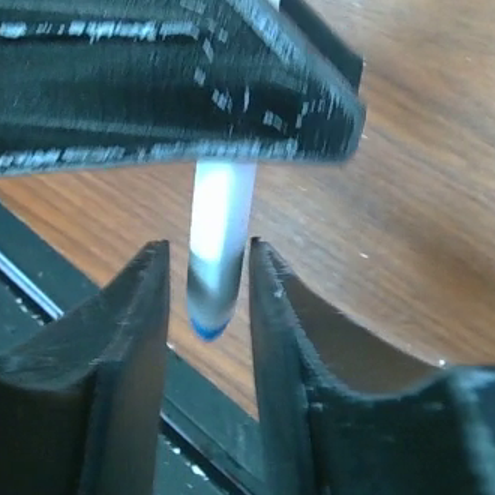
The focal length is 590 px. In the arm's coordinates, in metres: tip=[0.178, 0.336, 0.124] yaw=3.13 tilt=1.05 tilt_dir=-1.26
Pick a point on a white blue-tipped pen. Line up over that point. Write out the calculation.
White blue-tipped pen: pixel (224, 185)
Where the gripper would land: (335, 247)
Error right in the image ≈ 0.020 m (measured in the arm's xy plane; from this camera angle, the point appears left of the landing spot)
Error up in the image ≈ 0.014 m
Image right, in the arm's axes = (cos(yaw), sin(yaw)) = (cos(3.13), sin(3.13)) = (-1.000, 0.012)
Image up, in the arm's axes = (-sin(yaw), cos(yaw)) = (-0.012, -1.000)
Move = error right * image right + error up * image up = 0.020 * (-1.000, 0.012) + 0.014 * (-0.012, -1.000) = (-0.020, -0.014) m
Target = tip + move = (0.178, 0.336) + (-0.020, -0.014) = (0.158, 0.322) m
Distance to move = sqrt((-0.020)^2 + (-0.014)^2) = 0.024 m
Lined up already (within 0.02 m)? 0.024 >= 0.02, so no
